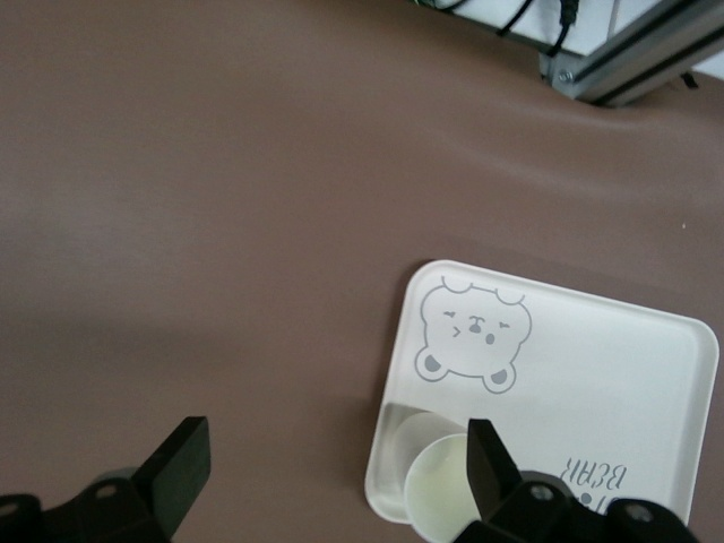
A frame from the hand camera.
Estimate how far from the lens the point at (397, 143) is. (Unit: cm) Around 37.1 cm
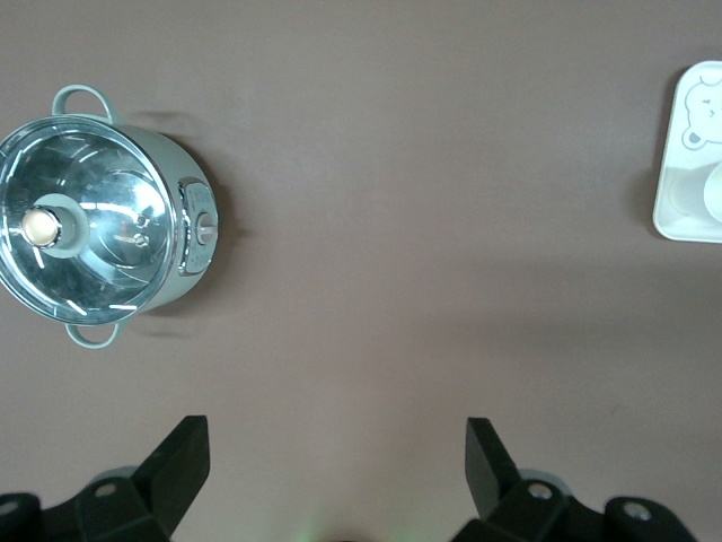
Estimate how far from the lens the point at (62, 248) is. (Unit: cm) Around 46.9 cm
